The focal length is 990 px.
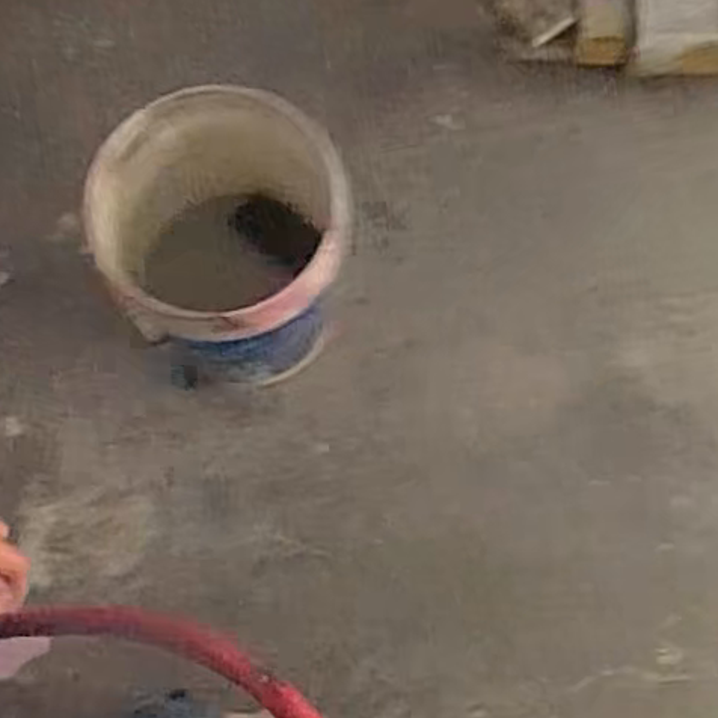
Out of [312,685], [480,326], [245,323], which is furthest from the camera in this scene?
[480,326]

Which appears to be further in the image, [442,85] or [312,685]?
[442,85]

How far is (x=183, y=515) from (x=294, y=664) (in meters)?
0.28

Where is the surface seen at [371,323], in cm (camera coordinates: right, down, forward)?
(2.1, -5.6, 160.1)

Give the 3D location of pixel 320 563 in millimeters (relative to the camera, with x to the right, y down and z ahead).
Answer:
(-58, 310, 1492)

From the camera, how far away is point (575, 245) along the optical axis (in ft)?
5.42

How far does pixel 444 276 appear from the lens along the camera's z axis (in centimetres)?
164.2

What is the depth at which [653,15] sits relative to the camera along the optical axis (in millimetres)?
1622

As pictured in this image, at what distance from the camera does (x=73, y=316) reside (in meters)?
1.62

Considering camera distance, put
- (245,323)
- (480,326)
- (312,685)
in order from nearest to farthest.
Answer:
(245,323) → (312,685) → (480,326)

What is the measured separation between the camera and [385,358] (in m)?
1.58

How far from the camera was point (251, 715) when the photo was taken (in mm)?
1331

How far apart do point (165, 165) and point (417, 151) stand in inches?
17.44

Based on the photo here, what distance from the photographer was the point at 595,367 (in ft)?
5.22

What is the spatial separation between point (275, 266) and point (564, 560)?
2.100 feet

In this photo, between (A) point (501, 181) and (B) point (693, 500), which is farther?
(A) point (501, 181)

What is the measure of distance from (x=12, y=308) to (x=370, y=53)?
28.42 inches

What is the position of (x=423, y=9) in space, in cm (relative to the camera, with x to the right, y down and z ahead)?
(10.5, -56.8, 165.4)

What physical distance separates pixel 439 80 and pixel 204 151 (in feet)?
1.52

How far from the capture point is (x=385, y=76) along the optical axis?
1.67 meters

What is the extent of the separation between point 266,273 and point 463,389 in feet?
1.20

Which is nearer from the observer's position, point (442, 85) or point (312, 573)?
point (312, 573)

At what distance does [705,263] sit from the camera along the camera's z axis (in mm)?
1623
